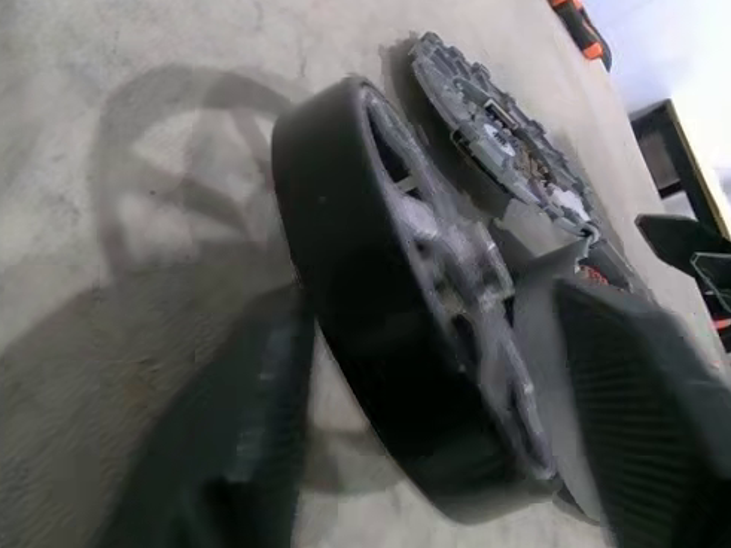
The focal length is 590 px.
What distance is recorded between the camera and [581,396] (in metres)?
0.09

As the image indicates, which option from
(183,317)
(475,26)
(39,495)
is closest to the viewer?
(39,495)

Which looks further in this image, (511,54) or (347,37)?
(511,54)

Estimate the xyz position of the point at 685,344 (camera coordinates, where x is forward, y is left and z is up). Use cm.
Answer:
(7.5, -4.2, -0.9)

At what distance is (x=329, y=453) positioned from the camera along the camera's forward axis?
0.353 feet

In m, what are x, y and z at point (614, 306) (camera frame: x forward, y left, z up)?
(0.085, -0.037, -0.005)

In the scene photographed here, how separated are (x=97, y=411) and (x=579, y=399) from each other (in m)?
0.07

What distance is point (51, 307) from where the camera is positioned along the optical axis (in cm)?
8.1

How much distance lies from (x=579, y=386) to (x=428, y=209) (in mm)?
44

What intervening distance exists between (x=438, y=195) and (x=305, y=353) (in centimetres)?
5.3

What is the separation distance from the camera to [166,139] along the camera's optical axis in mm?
106

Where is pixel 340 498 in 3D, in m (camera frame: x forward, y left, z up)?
(0.106, 0.005, -0.040)

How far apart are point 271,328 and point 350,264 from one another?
0.02m

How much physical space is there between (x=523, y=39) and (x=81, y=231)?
33.6cm

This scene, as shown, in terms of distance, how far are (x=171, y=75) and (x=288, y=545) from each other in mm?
87

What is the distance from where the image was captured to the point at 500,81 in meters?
0.28

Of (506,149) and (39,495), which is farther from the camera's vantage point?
(506,149)

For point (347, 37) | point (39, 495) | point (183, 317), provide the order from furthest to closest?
point (347, 37) → point (183, 317) → point (39, 495)

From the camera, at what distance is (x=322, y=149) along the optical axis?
97 mm

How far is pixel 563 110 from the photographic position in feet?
1.24

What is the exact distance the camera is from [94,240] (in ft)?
0.29

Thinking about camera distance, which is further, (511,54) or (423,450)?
(511,54)

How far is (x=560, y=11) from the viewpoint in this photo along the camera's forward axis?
523 mm
